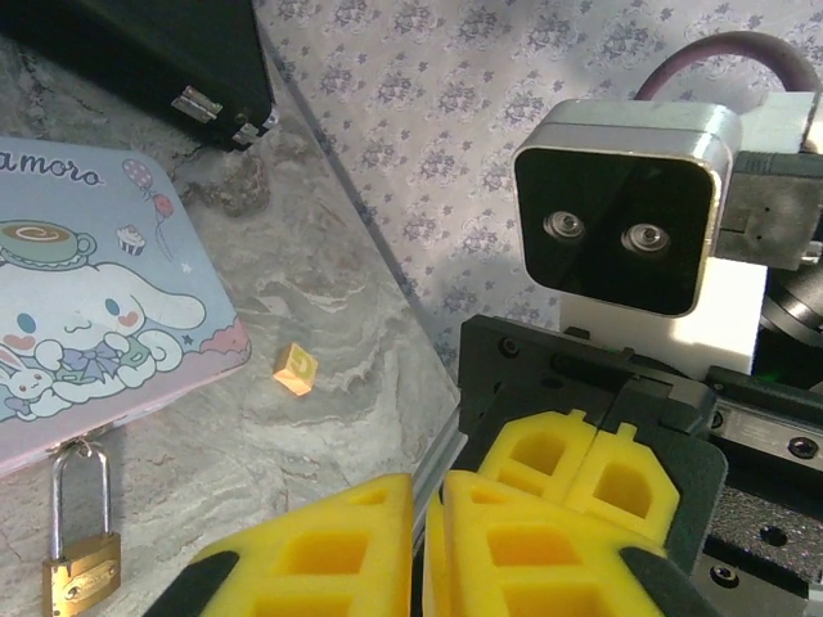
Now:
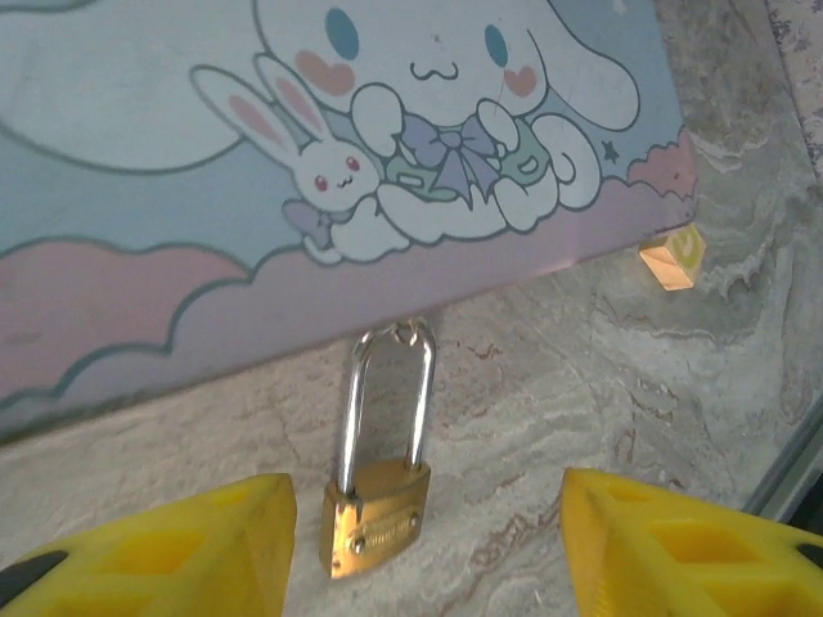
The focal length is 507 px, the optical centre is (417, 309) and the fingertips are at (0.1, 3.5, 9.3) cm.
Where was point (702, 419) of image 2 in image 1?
[341, 473]
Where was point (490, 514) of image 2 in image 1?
[179, 565]
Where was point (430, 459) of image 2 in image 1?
[124, 535]
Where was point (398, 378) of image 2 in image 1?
[95, 489]
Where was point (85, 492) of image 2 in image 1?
out of view
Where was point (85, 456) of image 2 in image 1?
out of view
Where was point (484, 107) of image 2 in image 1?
[108, 336]
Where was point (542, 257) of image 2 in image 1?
[147, 397]
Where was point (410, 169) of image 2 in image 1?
[69, 372]
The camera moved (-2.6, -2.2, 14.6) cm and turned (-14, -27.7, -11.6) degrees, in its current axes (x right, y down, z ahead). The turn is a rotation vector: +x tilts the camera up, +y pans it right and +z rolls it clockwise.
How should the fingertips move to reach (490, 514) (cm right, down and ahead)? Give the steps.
Match in image 1: (179, 565)
Lens distortion: small
With the camera's turn undone = (179, 565) rotated by (14, 27.7, 11.6) degrees = (420, 385)
Shift in y = 385 - 514 = -129 px
Pixels from centre = 385 - 309 = 76 px
Depth = (focal length * move down - pixels from centre * move ahead) / shift = (507 * (-2.2) - 76 * 14.6) / (-129) = (-1115.4 - 1109.6) / (-129) = -2225 / (-129) = 17.2 cm
Right of the camera = (x - centre x) * depth / focal length = (490 - 417) * 17.2 / 507 = 2.5 cm
Down from the camera = (y - centre y) * depth / focal length = (514 - 309) * 17.2 / 507 = 7.0 cm
Offset = (right, down, depth) - fingertips = (2.5, 7.0, 17.2) - (0.1, 3.5, 9.3) = (2.4, 3.5, 7.9) cm
Between the fingers? no
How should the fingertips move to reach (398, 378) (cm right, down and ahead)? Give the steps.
Match in image 1: (95, 489)
Lens distortion: small
With the camera's turn undone = (95, 489) rotated by (14, 27.7, 11.6) degrees = (369, 307)
Shift in y = 307 - 378 = -71 px
Pixels from centre = 307 - 309 = -2 px
Depth = (focal length * move down - pixels from centre * move ahead) / shift = (507 * (-2.2) - (-2) * 14.6) / (-71) = (-1115.4 - (-29.2)) / (-71) = -1086.2 / (-71) = 15.3 cm
Right of the camera = (x - centre x) * depth / focal length = (398 - 417) * 15.3 / 507 = -0.6 cm
Down from the camera = (y - centre y) * depth / focal length = (378 - 309) * 15.3 / 507 = 2.1 cm
Offset = (right, down, depth) - fingertips = (-0.6, 2.1, 15.3) - (0.1, 3.5, 9.3) = (-0.7, -1.4, 6.0) cm
Between the fingers? no
